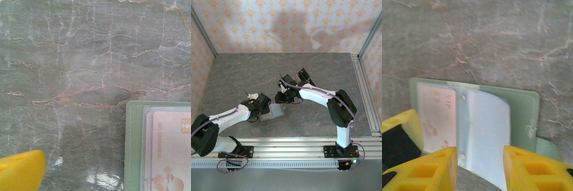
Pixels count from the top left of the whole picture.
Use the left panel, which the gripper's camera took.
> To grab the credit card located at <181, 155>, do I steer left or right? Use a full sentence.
In this image, the credit card located at <181, 155> sits on the gripper's right.
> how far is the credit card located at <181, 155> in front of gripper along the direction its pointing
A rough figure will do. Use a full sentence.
Ignoring sideways offset, the credit card located at <181, 155> is ahead of the fingertips along the gripper's pointing direction by 0.02 m.
